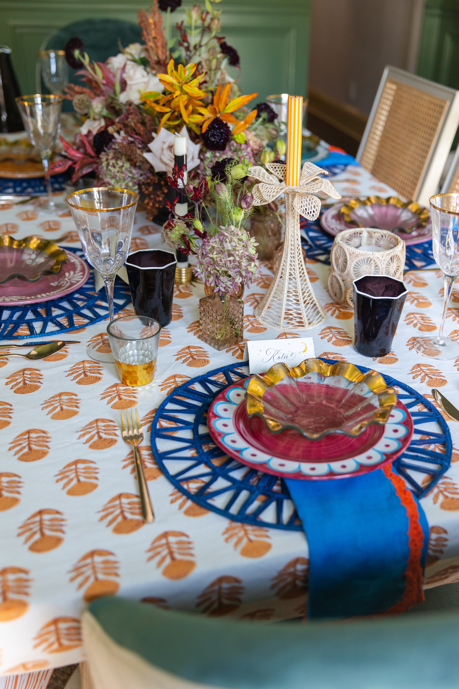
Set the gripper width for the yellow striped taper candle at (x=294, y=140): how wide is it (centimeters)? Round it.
That'd be about 2 cm.

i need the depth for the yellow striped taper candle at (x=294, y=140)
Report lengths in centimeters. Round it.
Looks like 125 cm.

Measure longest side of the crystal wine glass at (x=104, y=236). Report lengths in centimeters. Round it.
About 25 cm, I think.

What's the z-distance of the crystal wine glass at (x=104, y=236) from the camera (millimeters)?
1200 mm or so.

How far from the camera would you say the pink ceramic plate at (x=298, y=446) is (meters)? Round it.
It's roughly 1.04 m from the lens.

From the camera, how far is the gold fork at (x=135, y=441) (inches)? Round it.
Close to 42 in.

